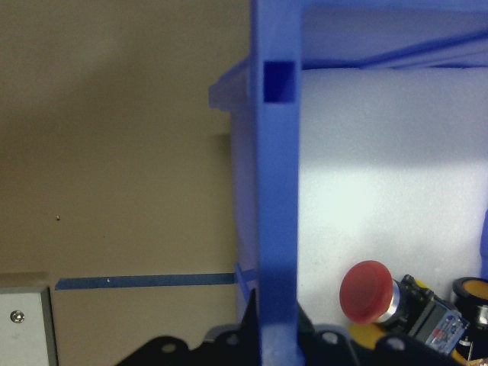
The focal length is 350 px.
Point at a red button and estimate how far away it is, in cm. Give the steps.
Pixel: (367, 299)
Edge pixels: (366, 261), (366, 323)
Apparent size = 323 - 261 = 62 px
Actual size ≈ 3.8 cm
Depth = focal length · actual size / apparent size = 350 · 3.8 / 62 = 21.5 cm
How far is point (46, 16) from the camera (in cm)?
25.6
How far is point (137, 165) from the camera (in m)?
0.278
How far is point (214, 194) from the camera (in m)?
0.287
